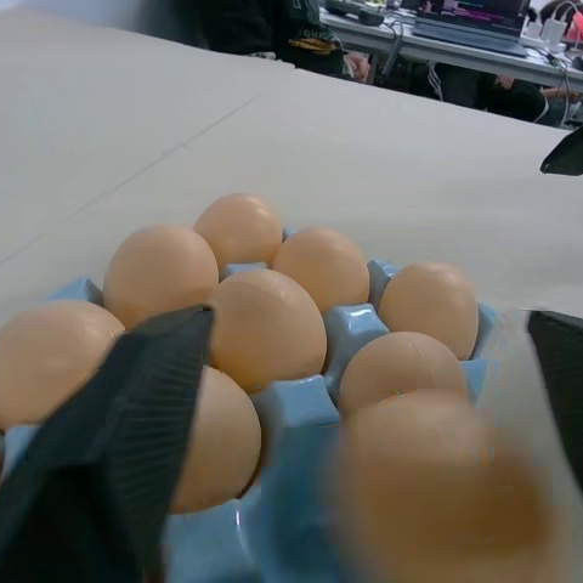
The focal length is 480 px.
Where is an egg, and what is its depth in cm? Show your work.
Location: (162, 270)
Endpoints: (103, 290), (211, 252)
Span in pixels = sqrt((211 - 103)^2 + (290 - 252)^2) = 114 px
Physical span ≈ 4.4 cm
Depth = focal length * physical span / span in pixels = 480 * 4.4 / 114 = 18.5 cm
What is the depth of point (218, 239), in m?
0.22
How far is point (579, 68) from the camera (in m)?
1.20
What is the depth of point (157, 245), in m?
0.19
